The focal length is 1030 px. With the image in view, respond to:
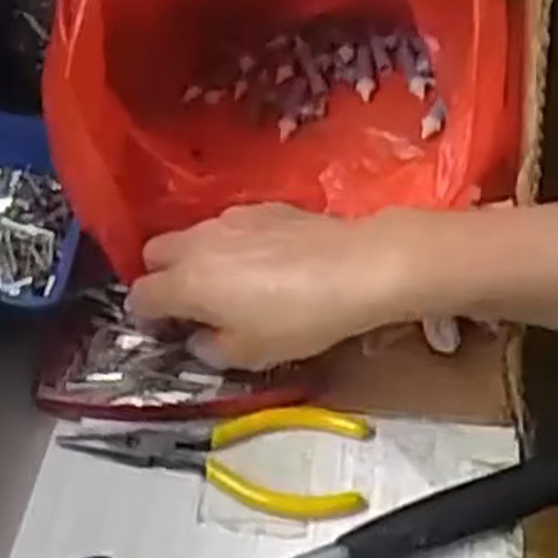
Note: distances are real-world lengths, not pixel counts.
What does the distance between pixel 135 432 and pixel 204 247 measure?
8.7 cm

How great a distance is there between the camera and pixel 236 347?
42.1 centimetres

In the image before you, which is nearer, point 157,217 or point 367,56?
point 157,217

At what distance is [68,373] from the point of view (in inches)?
18.58

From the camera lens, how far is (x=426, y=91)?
584 mm

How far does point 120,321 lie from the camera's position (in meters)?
0.49

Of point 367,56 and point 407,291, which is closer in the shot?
point 407,291

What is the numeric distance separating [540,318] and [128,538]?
0.18 m

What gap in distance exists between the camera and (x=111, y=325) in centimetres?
48.9

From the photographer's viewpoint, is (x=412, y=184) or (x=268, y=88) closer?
(x=412, y=184)

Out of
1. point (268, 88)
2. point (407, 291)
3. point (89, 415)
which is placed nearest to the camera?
point (407, 291)

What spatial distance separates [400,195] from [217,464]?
0.15 metres

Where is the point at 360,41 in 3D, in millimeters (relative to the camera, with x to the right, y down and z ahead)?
(51, -148, 632)

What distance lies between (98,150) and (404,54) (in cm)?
24.7

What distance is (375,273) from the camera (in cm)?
39.1

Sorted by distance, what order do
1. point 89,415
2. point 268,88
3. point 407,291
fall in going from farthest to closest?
point 268,88
point 89,415
point 407,291

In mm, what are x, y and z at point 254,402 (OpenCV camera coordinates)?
(-10, 52, 446)

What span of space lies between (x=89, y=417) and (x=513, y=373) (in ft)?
0.60

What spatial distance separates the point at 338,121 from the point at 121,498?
9.66 inches

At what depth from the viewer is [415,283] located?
1.280 ft

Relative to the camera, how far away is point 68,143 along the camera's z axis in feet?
1.48

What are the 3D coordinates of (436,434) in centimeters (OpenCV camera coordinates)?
(6.7, 6.5, 44.5)

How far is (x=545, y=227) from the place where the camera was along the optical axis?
39.1 cm
